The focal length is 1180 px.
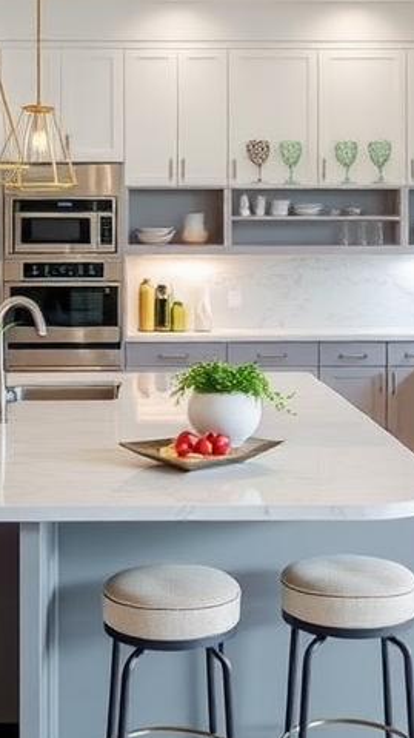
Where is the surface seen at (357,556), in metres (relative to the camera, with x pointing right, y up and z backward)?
(0.38, -0.47, -3.05)

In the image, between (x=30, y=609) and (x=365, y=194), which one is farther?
(x=365, y=194)

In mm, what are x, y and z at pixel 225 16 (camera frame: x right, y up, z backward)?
(109, 2057, -6743)

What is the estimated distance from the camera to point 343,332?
6984 mm

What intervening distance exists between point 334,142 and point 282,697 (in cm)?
430

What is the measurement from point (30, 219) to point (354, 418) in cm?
343

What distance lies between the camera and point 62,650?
10.3ft

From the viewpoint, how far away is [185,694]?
3175 millimetres

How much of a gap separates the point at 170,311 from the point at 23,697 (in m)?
4.44

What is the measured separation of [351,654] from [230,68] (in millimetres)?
4358

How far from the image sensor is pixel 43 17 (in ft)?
21.6

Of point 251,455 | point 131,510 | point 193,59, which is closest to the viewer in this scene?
point 131,510

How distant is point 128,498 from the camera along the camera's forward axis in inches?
105

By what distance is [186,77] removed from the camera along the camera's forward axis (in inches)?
265

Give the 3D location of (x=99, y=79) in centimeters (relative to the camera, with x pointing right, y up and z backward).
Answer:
(-62, 167, -669)

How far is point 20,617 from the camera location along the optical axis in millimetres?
2740

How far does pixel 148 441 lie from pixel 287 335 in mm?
3514

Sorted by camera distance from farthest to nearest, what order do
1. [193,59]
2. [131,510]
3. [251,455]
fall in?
[193,59] → [251,455] → [131,510]

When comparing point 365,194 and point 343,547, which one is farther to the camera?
point 365,194

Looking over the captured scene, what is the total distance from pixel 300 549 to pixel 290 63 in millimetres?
4262

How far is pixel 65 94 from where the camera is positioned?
21.9 feet

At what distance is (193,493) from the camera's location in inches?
107

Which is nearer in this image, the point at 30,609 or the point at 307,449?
the point at 30,609
